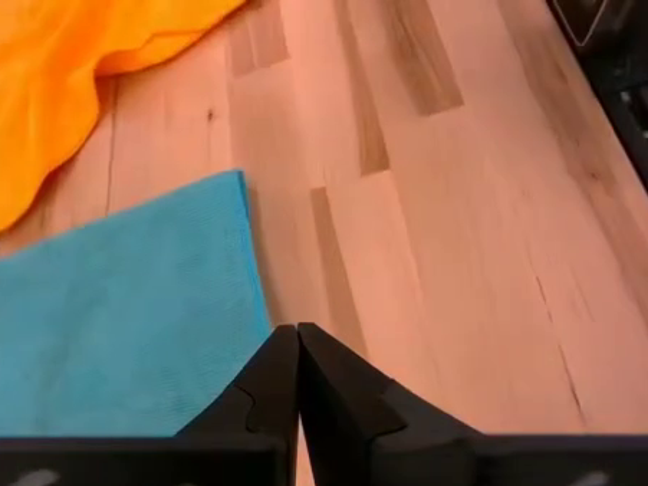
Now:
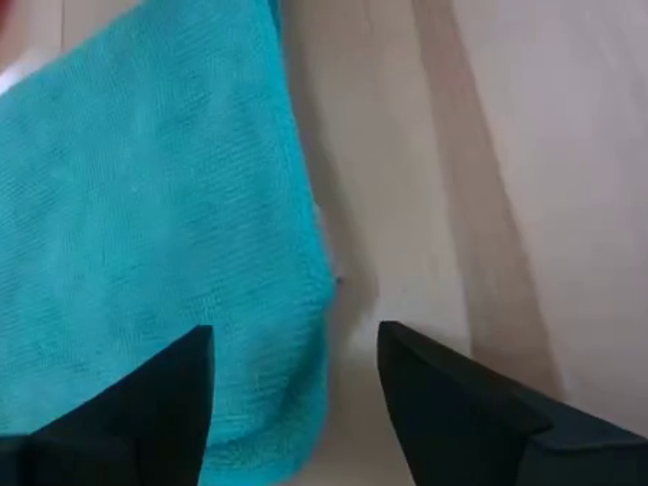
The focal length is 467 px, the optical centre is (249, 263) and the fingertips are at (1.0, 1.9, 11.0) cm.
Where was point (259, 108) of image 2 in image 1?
[235, 262]
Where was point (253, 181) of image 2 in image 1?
[235, 296]
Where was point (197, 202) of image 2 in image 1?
[201, 305]
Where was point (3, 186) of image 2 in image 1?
[60, 289]
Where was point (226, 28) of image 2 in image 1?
[220, 216]
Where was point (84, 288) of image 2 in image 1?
[120, 355]
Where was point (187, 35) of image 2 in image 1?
[196, 217]
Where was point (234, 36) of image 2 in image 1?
[224, 224]
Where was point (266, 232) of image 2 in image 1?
[240, 322]
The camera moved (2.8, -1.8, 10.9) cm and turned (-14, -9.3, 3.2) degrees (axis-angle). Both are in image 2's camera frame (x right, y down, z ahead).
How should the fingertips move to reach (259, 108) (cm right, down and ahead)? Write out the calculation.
Same point in image 1: (235, 262)
Lens distortion: small
With the camera's turn undone = (235, 262) rotated by (14, 9.3, -3.2) degrees = (309, 143)
Shift in x = 309 - 259 = 50 px
Pixels from centre = 309 - 249 = 60 px
Depth = (focal length * move right - pixels from centre * move ahead) / shift = (467 * 2.8 - 60 * 10.9) / 50 = (1307.6 - 654) / 50 = 653.6 / 50 = 13.1 cm
Right of the camera = (x - centre x) * depth / focal length = (259 - 249) * 13.1 / 467 = 0.3 cm
Down from the camera = (y - centre y) * depth / focal length = (108 - 263) * 13.1 / 467 = -4.3 cm
From the fingertips = (right, down, depth) - fingertips = (0.3, -4.3, 13.1) - (1.0, 1.9, 11.0) = (-0.7, -6.2, 2.1) cm
Is that point where the fingertips would close? no
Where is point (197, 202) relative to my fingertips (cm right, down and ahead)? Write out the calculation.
Same point in image 1: (201, 305)
Lens distortion: small
With the camera's turn undone = (201, 305) rotated by (14, 9.3, -3.2) degrees = (276, 191)
Shift in x = 276 - 197 = 79 px
Pixels from centre = 276 - 249 = 27 px
Depth = (focal length * move right - pixels from centre * move ahead) / shift = (467 * 2.8 - 27 * 10.9) / 79 = (1307.6 - 294.3) / 79 = 1013.3 / 79 = 12.8 cm
Right of the camera = (x - centre x) * depth / focal length = (197 - 249) * 12.8 / 467 = -1.4 cm
Down from the camera = (y - centre y) * depth / focal length = (202 - 263) * 12.8 / 467 = -1.7 cm
From the fingertips = (right, down, depth) - fingertips = (-1.4, -1.7, 12.8) - (1.0, 1.9, 11.0) = (-2.4, -3.6, 1.8) cm
Is that point where the fingertips would close? no
